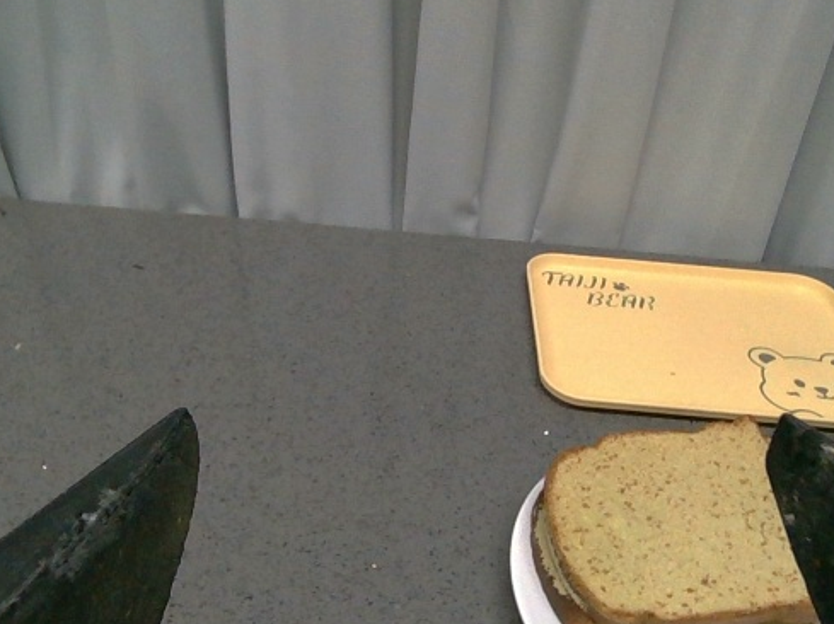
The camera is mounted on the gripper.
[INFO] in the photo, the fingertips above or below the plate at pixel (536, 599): Above.
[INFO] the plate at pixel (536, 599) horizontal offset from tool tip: Right: 54 mm.
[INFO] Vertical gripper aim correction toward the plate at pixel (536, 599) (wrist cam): Down.
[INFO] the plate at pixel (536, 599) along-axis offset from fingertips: 156 mm.
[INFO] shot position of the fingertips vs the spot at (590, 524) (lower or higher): Higher.
